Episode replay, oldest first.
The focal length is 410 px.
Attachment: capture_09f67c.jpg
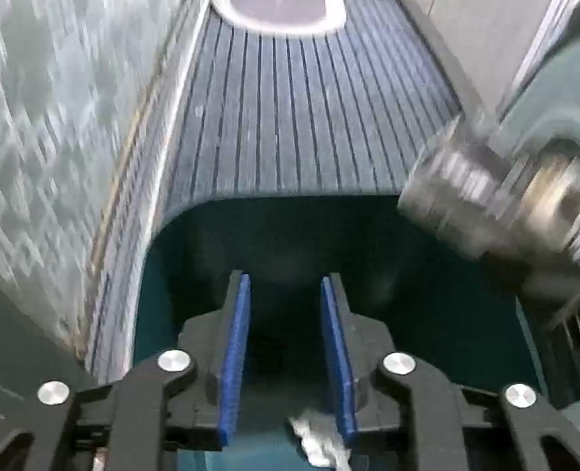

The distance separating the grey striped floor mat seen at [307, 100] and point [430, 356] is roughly 577 mm.
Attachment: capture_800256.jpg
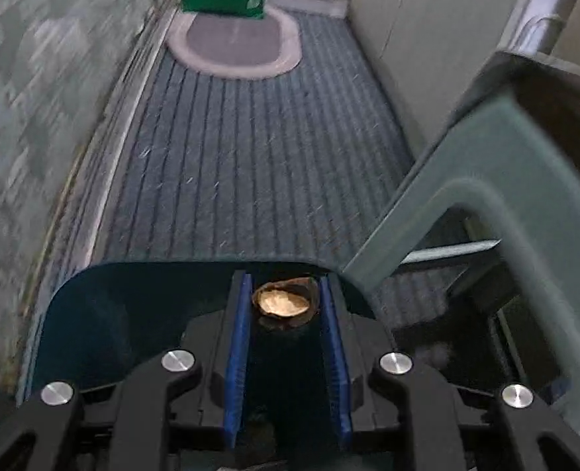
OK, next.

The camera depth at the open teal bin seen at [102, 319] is 276 mm.
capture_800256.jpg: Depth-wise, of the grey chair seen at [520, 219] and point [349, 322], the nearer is point [349, 322].
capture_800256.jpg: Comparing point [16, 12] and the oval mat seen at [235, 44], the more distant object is the oval mat seen at [235, 44].
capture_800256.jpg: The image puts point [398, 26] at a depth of 912 mm.
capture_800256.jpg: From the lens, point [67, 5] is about 342 mm away.
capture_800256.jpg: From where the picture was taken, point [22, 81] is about 285 mm away.
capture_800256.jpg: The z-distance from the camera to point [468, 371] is 574 mm.
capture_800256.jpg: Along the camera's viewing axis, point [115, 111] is 609 mm out.
